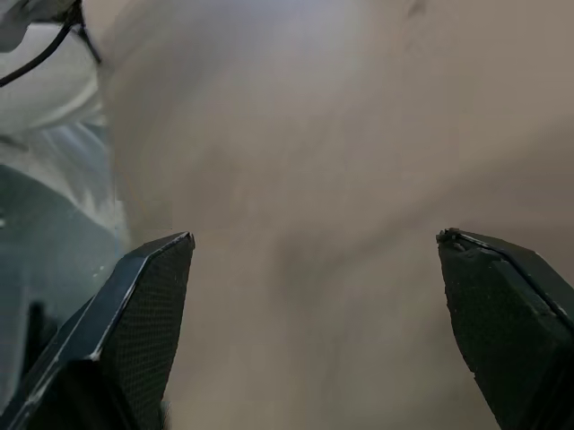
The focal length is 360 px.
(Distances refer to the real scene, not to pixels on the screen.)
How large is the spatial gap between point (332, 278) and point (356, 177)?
0.037 metres

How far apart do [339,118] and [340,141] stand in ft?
0.039

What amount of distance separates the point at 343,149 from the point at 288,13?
103 mm

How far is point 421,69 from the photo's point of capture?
135 millimetres

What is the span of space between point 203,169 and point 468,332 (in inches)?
5.23

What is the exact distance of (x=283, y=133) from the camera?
158 millimetres

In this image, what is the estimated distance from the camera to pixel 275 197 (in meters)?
0.144

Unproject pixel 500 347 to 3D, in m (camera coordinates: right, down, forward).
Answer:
(0.044, 0.027, 0.070)

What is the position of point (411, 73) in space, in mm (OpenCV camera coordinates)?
(50, -55, 136)

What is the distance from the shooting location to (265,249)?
14.0 cm

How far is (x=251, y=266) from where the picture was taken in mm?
139

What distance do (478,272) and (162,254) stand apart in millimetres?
70

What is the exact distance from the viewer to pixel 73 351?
0.184 ft

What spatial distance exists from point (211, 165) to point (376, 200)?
0.086 meters

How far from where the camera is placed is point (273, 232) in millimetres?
141

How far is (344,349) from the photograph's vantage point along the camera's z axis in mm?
97

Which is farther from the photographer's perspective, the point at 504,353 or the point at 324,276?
the point at 324,276

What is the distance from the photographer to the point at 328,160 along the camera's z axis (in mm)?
139

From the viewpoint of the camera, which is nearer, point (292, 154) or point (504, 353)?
point (504, 353)

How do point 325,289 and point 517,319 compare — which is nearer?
point 517,319

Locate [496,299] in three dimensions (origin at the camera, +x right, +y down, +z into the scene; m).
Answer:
(0.043, 0.017, 0.071)
